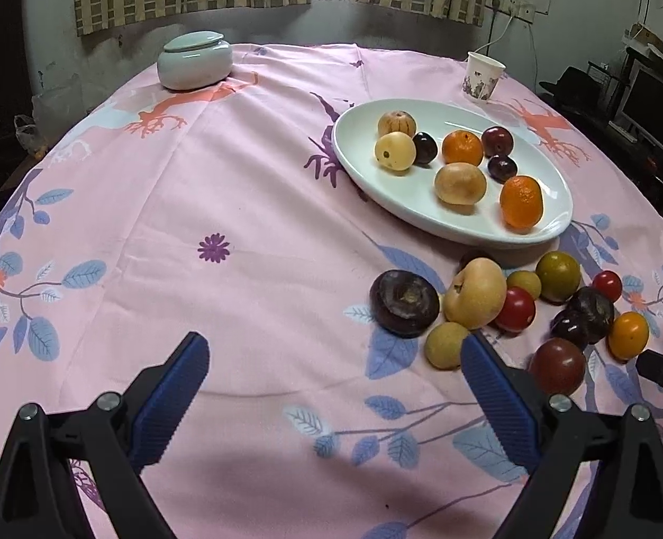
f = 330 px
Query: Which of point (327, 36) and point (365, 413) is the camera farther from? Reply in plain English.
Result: point (327, 36)
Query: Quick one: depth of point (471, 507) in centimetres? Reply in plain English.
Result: 11.9 cm, roughly.
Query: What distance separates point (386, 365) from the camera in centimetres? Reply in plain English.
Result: Approximately 17.9 cm.
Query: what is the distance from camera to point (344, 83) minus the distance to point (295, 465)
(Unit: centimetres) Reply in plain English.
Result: 33.4 cm behind.
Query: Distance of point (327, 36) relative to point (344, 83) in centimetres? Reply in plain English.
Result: Close to 73.2 cm.
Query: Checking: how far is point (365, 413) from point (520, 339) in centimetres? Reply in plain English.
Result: approx 11.9 cm
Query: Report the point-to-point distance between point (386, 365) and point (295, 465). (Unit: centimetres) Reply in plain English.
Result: Best guess: 7.6 cm.
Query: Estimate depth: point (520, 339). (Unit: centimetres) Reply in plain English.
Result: It's 19.4 cm away.
